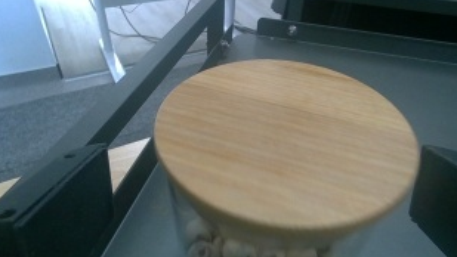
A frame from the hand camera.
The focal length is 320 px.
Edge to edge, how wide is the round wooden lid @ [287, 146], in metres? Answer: 0.062 m
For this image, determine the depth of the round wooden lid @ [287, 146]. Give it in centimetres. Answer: 7.7 cm
